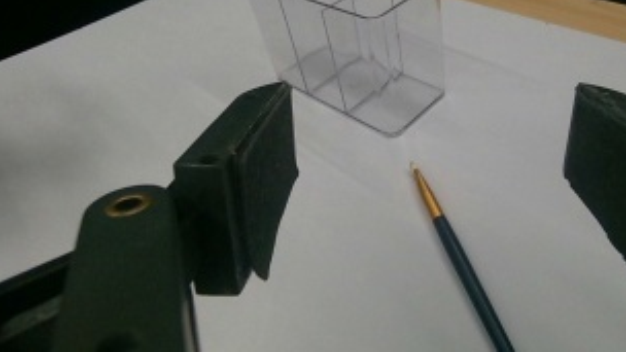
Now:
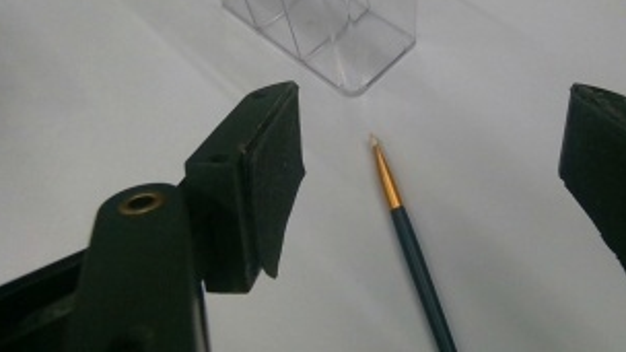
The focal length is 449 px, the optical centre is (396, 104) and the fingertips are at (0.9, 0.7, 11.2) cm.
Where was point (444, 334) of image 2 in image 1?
[496, 326]
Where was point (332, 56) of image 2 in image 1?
[374, 108]
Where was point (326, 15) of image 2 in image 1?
[368, 78]
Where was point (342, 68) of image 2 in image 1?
[382, 116]
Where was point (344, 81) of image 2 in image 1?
[385, 125]
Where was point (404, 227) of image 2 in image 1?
[447, 233]
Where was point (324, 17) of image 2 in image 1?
[366, 80]
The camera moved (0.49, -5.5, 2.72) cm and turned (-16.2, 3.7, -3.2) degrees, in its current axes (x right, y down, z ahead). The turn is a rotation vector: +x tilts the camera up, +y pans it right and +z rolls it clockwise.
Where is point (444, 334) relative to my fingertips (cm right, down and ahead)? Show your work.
In image 1: (496, 326)
Lens distortion: small
With the camera's turn undone = (496, 326) rotated by (16.2, -3.7, 3.2) degrees = (450, 186)
Parallax in y = 186 - 334 = -148 px
Pixels from centre = 186 - 104 = 82 px
Depth = (focal length * move down - pixels from centre * move ahead) / parallax = (449 * (-5.5) - 82 * 2.72) / (-148) = (-2469.5 - 223.04) / (-148) = -2692.54 / (-148) = 18.2 cm
Right of the camera = (x - centre x) * depth / focal length = (444 - 396) * 18.2 / 449 = 1.9 cm
Down from the camera = (y - centre y) * depth / focal length = (334 - 104) * 18.2 / 449 = 9.3 cm
Offset = (right, down, depth) - fingertips = (1.9, 9.3, 18.2) - (0.9, 0.7, 11.2) = (1.0, 8.6, 7.0) cm
Between the fingers? no
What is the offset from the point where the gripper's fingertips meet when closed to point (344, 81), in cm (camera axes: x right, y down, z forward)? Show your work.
In image 1: (385, 125)
Lens distortion: small
With the camera's turn undone = (385, 125) rotated by (16.2, -3.7, 3.2) degrees = (357, -6)
Parallax in y = -6 - 81 = -87 px
Pixels from centre = -6 - 104 = -110 px
Depth = (focal length * move down - pixels from centre * move ahead) / parallax = (449 * (-5.5) - (-110) * 2.72) / (-87) = (-2469.5 - (-299.2)) / (-87) = -2170.3 / (-87) = 24.9 cm
Right of the camera = (x - centre x) * depth / focal length = (344 - 396) * 24.9 / 449 = -2.9 cm
Down from the camera = (y - centre y) * depth / focal length = (81 - 104) * 24.9 / 449 = -1.3 cm
Offset = (right, down, depth) - fingertips = (-2.9, -1.3, 24.9) - (0.9, 0.7, 11.2) = (-3.8, -2.0, 13.7) cm
Between the fingers? no
